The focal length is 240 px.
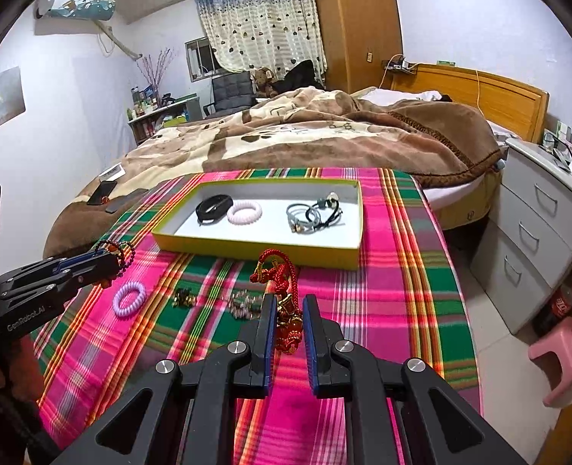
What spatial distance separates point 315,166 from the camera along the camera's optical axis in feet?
2.057

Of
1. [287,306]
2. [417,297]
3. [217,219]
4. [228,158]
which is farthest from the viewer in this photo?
[228,158]

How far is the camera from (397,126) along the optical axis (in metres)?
0.841

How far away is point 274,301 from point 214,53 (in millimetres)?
2855

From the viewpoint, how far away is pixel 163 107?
6.520ft

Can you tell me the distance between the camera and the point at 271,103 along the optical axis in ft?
4.399

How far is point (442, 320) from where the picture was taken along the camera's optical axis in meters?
0.175

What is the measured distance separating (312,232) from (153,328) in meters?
0.227

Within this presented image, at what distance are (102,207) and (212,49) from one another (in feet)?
7.833

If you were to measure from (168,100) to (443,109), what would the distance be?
260.4 centimetres

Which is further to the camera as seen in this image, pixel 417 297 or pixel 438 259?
pixel 438 259

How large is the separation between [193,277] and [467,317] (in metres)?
0.312

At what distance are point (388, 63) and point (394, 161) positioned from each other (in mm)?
1554

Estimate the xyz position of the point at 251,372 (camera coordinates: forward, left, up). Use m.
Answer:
(0.065, 0.011, -0.045)

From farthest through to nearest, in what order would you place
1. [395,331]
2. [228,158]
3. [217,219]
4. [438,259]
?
[228,158] → [217,219] → [438,259] → [395,331]

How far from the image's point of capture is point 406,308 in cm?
19.6

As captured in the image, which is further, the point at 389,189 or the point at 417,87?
the point at 417,87

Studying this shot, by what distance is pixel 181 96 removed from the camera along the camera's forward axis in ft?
7.334

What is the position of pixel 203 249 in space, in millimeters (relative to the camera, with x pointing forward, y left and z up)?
(288, 106, -21)

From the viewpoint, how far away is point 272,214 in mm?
345

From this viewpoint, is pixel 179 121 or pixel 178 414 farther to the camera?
pixel 179 121

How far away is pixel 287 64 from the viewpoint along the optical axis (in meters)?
2.174

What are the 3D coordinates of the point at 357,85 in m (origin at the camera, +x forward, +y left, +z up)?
(1.667, -0.606, 1.275)
